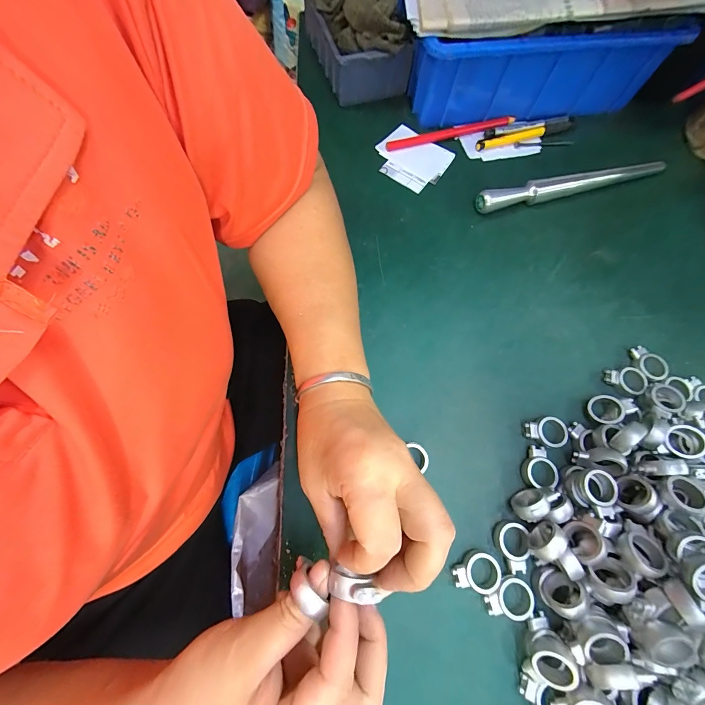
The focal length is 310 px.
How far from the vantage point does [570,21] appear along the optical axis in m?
0.30

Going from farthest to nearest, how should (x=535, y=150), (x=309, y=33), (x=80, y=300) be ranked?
1. (x=309, y=33)
2. (x=535, y=150)
3. (x=80, y=300)

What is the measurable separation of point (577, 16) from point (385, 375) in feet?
1.25

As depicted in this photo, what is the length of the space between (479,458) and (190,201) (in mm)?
274

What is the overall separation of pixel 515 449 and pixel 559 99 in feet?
1.36

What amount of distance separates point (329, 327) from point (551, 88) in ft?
1.31

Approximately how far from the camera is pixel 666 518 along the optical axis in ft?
0.73

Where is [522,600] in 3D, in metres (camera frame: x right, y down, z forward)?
(0.122, 0.178, 0.226)

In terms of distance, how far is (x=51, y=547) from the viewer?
0.520ft

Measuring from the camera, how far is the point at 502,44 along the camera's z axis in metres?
0.32

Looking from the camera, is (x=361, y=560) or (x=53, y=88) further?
(x=361, y=560)

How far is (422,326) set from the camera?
299 millimetres

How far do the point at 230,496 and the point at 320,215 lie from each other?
0.43 meters

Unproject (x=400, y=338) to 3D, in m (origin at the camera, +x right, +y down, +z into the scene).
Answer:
(0.045, -0.013, 0.295)

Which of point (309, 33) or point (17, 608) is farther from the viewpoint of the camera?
point (309, 33)

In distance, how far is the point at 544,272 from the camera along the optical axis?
0.33 m

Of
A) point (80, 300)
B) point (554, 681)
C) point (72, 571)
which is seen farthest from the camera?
point (554, 681)

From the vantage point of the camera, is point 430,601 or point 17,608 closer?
point 17,608

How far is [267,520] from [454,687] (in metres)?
0.34

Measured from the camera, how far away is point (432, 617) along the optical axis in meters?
0.23

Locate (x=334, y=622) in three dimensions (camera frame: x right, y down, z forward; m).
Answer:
(-0.009, 0.137, 0.159)

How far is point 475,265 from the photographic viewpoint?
0.32 meters

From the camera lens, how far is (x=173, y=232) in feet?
0.54
